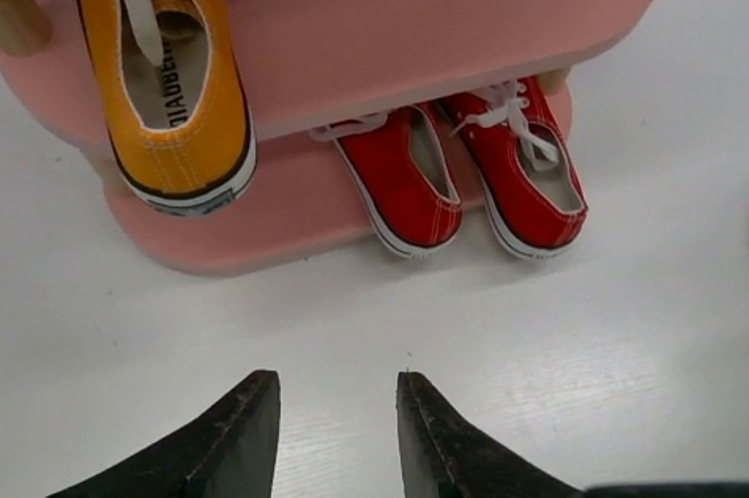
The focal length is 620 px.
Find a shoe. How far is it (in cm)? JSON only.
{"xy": [505, 122], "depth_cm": 45.0}
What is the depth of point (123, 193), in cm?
48.5
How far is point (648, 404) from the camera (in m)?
0.478
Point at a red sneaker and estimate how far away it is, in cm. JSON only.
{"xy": [393, 150], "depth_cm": 45.4}
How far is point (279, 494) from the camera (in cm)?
45.3
